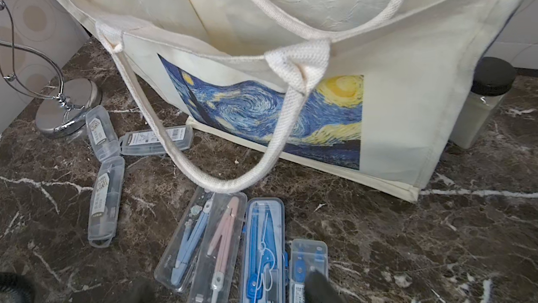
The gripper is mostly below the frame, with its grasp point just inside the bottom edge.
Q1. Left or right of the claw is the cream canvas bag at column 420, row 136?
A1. Right.

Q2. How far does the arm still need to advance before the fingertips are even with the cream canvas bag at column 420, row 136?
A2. 15.7 cm.

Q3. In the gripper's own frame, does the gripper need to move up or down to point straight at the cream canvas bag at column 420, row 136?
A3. Down.

